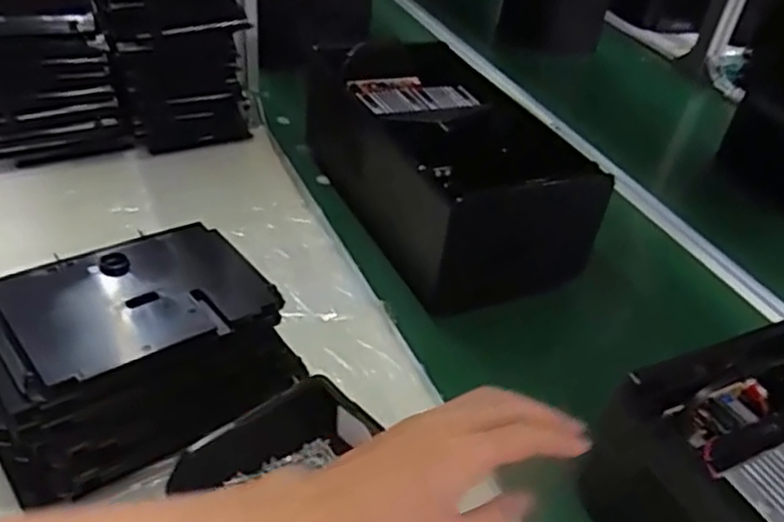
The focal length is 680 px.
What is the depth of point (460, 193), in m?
0.71
